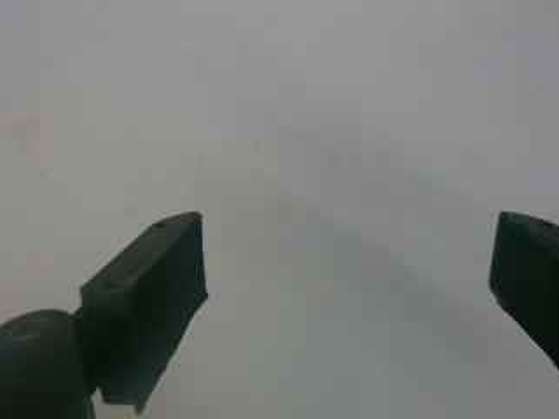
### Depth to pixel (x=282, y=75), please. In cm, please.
24.3 cm.

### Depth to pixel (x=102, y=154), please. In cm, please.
23.8 cm.

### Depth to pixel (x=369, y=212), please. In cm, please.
21.6 cm.

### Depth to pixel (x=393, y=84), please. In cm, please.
23.5 cm.

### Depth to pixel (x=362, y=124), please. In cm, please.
23.0 cm.

